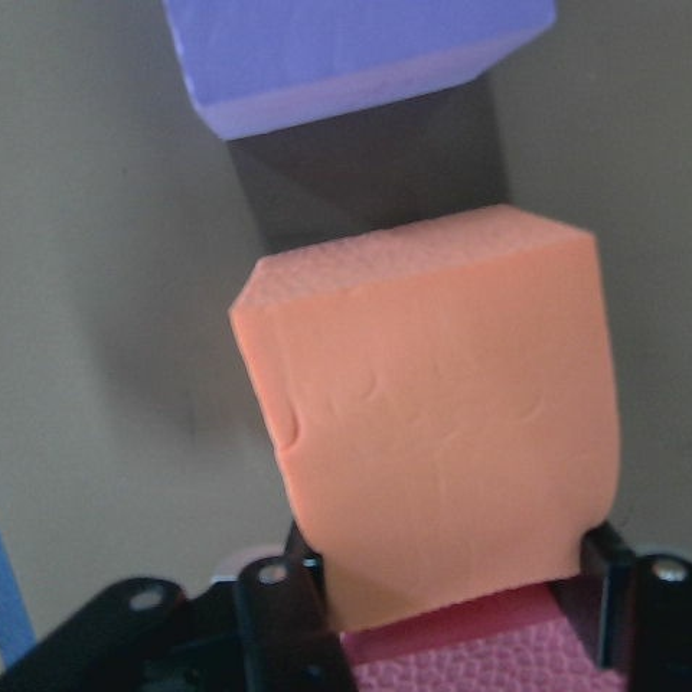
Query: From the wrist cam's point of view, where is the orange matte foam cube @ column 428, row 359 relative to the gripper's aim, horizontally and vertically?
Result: 0.5 centimeters left, 4.4 centimeters up.
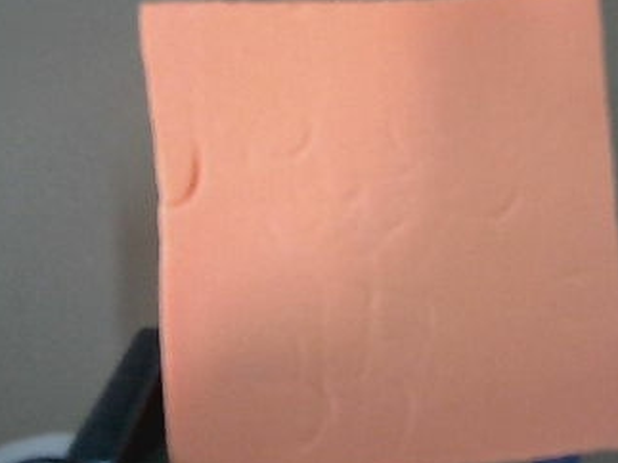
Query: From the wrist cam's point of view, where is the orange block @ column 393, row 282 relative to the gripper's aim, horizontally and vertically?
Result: 1.0 centimeters left, 2.7 centimeters up.
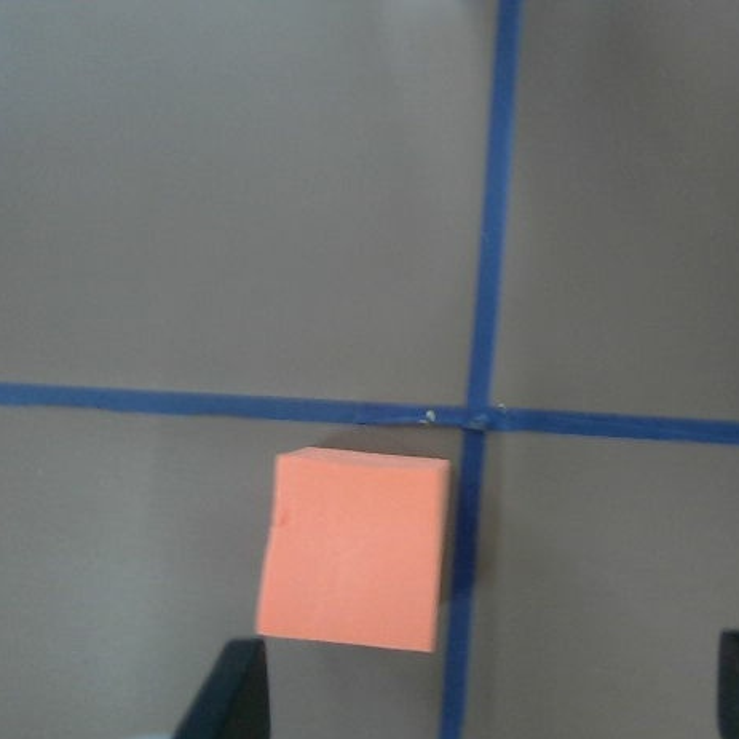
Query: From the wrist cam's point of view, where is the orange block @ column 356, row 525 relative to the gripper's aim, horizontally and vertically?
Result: 3.8 centimeters left, 0.2 centimeters up.
